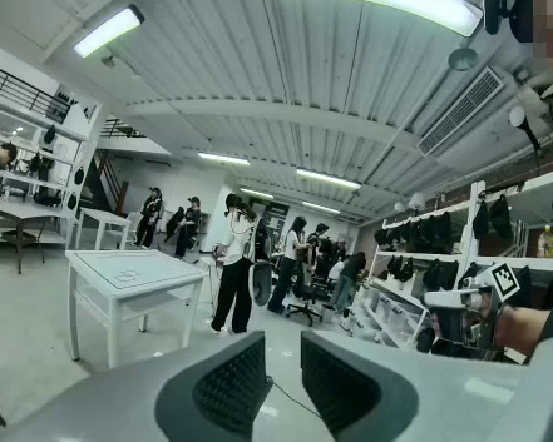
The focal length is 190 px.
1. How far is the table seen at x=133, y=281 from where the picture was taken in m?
0.79 m
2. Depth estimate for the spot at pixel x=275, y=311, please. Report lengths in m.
2.87 m
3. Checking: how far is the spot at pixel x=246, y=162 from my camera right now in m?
3.54 m
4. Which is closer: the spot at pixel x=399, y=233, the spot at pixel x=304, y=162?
The spot at pixel x=399, y=233
